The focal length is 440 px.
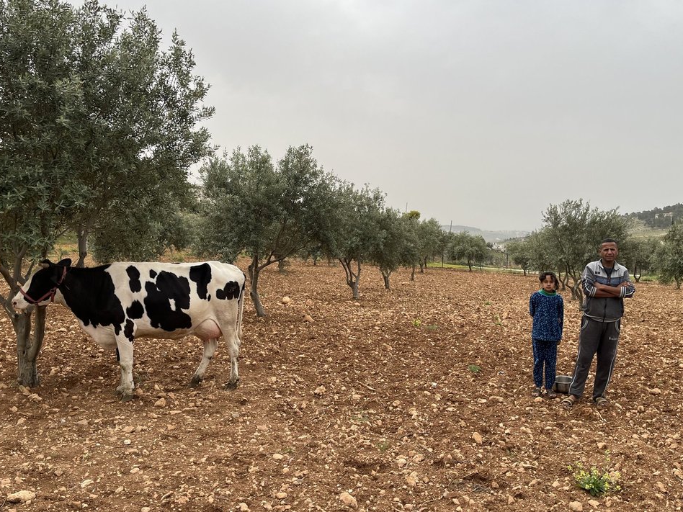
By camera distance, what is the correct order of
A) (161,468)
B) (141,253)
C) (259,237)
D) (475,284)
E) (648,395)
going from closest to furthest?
1. (161,468)
2. (648,395)
3. (141,253)
4. (259,237)
5. (475,284)

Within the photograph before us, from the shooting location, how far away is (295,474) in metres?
6.17

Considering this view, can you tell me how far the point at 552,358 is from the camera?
953 centimetres

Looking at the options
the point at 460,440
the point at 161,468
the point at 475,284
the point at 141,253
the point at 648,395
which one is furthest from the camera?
the point at 475,284

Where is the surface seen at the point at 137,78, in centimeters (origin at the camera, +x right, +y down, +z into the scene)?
(-388, -338, 814)

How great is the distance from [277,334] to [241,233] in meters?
3.96

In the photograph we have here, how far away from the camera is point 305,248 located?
19.3 meters

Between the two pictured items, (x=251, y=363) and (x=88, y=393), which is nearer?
(x=88, y=393)

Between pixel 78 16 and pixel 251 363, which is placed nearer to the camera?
pixel 78 16

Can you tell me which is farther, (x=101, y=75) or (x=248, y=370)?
(x=248, y=370)

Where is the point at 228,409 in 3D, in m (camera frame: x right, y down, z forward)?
(-2.21, 2.97, 8.39)

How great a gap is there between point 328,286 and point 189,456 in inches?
1126

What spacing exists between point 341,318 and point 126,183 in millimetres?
12056

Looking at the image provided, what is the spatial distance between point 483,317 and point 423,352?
876cm

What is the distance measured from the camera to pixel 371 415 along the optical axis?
8.56 m

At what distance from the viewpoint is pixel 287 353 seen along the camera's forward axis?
41.8 ft

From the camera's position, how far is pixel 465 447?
7.18 metres

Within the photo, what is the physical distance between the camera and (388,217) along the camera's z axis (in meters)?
30.2

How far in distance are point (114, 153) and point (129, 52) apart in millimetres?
1899

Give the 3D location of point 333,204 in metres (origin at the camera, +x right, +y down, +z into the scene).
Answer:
(-0.33, -2.03, 17.43)

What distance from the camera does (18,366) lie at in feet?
29.9

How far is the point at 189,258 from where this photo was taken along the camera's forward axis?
4011 centimetres

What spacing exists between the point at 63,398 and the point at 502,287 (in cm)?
4151
